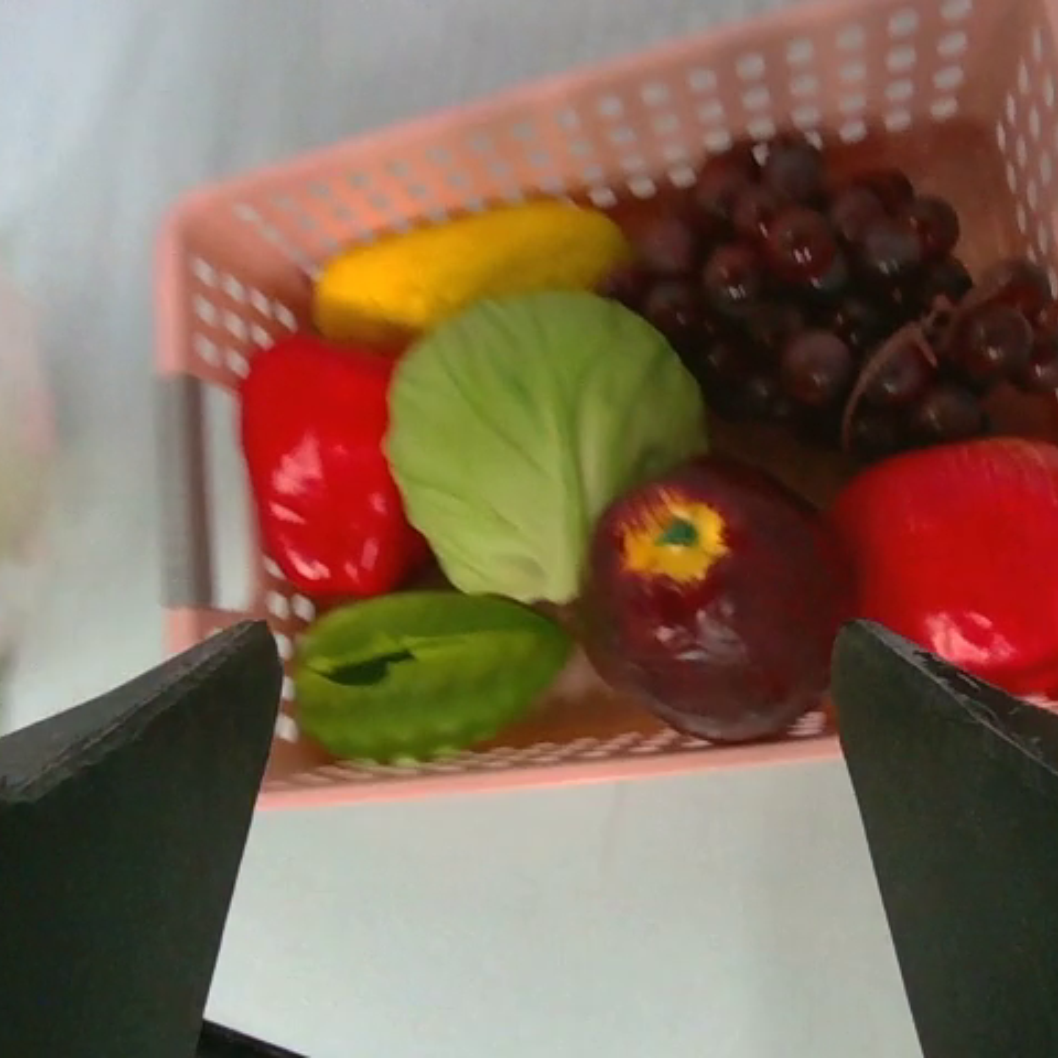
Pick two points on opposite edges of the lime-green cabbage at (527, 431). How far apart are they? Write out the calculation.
Physical size: about 9.0 cm
Opposite edges: (430, 543), (632, 313)
Size in pixels = sqrt((632 - 430)^2 + (543 - 313)^2) = 306 px
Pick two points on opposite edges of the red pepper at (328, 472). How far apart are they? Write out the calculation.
Physical size: about 9.1 cm
Opposite edges: (305, 335), (350, 596)
Size in pixels = sqrt((350 - 305)^2 + (596 - 335)^2) = 265 px
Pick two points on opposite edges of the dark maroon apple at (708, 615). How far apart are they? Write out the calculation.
Physical size: about 6.7 cm
Opposite edges: (683, 732), (742, 465)
Size in pixels = sqrt((742 - 683)^2 + (732 - 465)^2) = 273 px
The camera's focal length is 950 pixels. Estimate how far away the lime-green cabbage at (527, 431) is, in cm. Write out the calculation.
Depth = focal length * physical size / size in pixels = 950 * 9.0 / 306 = 27.9 cm
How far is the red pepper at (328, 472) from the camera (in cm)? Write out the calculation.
Depth = focal length * physical size / size in pixels = 950 * 9.1 / 265 = 32.6 cm
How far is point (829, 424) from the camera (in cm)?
27.6
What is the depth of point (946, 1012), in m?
0.107
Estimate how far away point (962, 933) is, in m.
0.102
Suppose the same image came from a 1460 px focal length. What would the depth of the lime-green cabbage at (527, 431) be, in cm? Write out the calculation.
Depth = focal length * physical size / size in pixels = 1460 * 9.0 / 306 = 42.9 cm
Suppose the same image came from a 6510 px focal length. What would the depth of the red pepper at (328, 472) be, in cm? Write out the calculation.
Depth = focal length * physical size / size in pixels = 6510 * 9.1 / 265 = 223.6 cm
